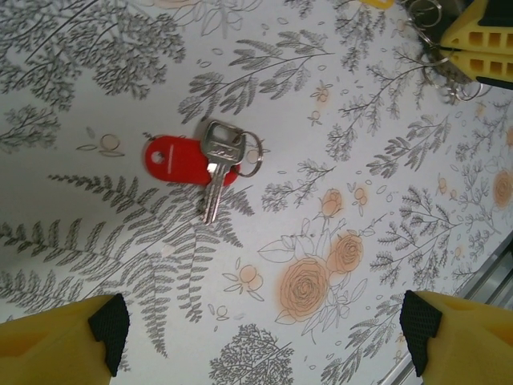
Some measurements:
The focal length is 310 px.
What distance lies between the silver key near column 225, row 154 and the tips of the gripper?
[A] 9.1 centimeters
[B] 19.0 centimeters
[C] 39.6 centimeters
[A]
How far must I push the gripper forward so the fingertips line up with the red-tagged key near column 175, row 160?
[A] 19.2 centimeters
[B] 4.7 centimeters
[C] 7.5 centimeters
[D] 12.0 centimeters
[C]
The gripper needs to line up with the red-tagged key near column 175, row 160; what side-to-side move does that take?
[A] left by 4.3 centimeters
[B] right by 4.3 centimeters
[A]
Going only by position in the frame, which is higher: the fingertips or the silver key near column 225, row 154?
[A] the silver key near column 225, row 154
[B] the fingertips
[A]
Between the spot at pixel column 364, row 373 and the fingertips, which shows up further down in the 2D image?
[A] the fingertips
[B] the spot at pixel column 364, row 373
[B]
